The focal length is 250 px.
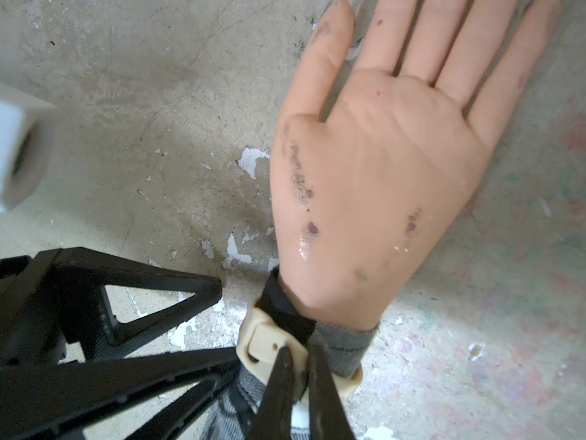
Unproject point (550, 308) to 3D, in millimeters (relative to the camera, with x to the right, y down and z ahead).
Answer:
(122, 39, 115)

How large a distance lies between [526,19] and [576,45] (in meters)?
0.02

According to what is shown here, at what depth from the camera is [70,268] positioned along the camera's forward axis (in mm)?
121

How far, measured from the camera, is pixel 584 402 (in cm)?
11.4

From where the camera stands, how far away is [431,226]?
3.92 inches

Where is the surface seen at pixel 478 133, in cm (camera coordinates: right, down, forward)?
(7.8, -3.4, 10.1)

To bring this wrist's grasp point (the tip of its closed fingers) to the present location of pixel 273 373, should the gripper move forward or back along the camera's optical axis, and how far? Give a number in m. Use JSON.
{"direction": "back", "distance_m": 0.017}

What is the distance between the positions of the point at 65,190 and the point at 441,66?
281 millimetres

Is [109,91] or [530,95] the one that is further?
[109,91]

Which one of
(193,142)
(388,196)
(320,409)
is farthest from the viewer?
(193,142)

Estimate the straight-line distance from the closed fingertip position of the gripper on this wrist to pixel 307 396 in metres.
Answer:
0.01

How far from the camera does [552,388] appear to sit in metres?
0.12

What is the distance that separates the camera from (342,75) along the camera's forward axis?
13.5cm

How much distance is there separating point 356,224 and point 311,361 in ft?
0.16

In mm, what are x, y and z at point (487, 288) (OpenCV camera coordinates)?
(98, 32, 122)

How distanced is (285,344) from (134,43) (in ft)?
0.69

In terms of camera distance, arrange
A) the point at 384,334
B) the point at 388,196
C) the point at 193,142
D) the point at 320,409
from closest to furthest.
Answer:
the point at 320,409 → the point at 388,196 → the point at 384,334 → the point at 193,142

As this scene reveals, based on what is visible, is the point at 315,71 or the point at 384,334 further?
the point at 384,334

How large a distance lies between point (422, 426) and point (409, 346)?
44 mm

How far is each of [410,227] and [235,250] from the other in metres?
0.11

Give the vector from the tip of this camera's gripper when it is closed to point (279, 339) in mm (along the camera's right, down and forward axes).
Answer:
(-7, -7, 2)

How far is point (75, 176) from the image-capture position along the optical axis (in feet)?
0.67

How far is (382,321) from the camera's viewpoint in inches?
5.48

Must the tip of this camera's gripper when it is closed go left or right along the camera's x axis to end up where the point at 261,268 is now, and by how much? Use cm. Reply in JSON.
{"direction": "left", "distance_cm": 2.2}

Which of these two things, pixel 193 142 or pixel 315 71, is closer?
pixel 315 71

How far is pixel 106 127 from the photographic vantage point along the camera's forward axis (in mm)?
190

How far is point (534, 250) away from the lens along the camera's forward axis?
0.12 meters
